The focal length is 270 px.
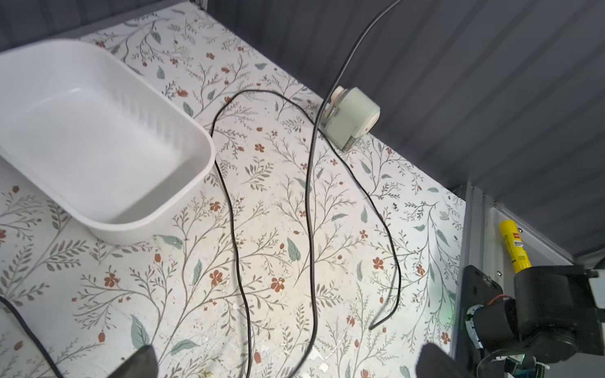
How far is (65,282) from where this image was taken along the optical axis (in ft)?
0.830

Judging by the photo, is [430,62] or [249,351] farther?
[430,62]

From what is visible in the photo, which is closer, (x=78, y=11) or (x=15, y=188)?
(x=15, y=188)

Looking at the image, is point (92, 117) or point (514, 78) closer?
point (92, 117)

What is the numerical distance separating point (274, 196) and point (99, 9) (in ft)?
1.453

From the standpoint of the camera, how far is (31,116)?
0.318 m

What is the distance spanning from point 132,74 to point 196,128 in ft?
0.343

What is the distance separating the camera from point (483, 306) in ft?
1.346

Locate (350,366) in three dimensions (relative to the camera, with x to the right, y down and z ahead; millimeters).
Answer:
(56, 197, 318)

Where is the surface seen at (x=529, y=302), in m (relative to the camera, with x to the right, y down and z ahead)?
(0.255, 0.120, 0.318)

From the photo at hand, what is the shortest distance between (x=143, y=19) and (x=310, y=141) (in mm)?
370

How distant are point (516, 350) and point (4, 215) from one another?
1.933 feet

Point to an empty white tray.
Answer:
[189,183]

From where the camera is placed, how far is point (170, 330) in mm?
267

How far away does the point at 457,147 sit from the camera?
59.0 centimetres

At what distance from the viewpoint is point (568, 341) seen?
291 mm

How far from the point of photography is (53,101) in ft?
1.108

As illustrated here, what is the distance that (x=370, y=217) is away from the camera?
0.458m
